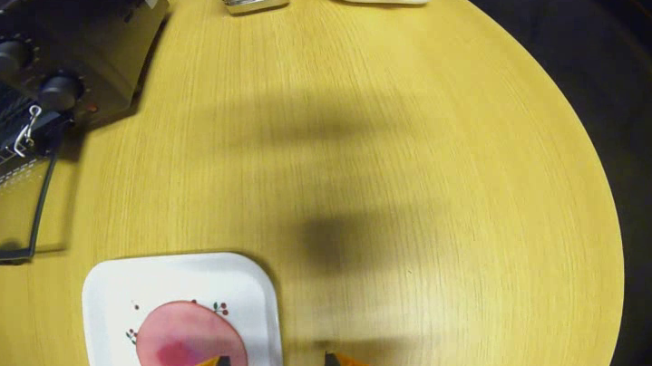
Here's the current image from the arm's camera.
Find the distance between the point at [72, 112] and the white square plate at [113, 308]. 0.209 metres
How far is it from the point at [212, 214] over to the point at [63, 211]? 0.172 metres
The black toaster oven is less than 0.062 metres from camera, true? no
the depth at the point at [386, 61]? 0.238 metres
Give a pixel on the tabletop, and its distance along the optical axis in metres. [413, 171], 0.199 metres
